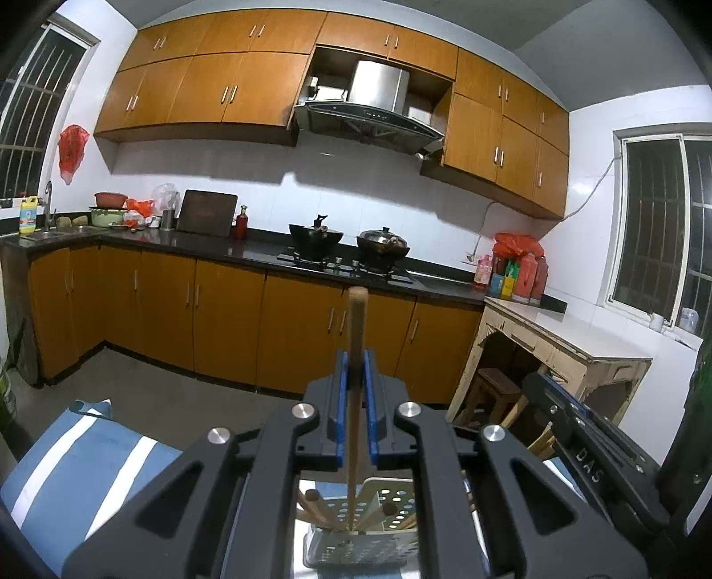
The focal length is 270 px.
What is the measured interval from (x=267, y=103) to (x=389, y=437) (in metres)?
1.69

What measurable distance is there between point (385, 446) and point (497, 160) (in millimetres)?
1888

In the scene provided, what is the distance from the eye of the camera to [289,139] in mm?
1520

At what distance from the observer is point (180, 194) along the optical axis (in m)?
1.62

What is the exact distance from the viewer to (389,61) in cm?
125.3

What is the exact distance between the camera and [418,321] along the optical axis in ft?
4.67

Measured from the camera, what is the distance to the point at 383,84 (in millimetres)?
1333

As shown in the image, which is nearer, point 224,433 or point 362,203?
point 224,433

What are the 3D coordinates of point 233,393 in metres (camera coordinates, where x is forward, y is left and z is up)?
(1.375, 0.696, -0.585)

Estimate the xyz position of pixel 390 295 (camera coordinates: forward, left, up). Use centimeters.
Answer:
(137.5, -17.6, -2.5)

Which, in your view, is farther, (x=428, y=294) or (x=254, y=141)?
(x=254, y=141)

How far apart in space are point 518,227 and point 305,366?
78.07 inches

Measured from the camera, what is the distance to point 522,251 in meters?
1.73

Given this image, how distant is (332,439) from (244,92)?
5.825 ft

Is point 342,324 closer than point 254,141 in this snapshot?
Yes

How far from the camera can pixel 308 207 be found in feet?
5.81

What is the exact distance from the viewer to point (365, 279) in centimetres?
135.5

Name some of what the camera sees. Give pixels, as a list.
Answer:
- perforated utensil holder [377,512]
- wooden chopstick [356,338]
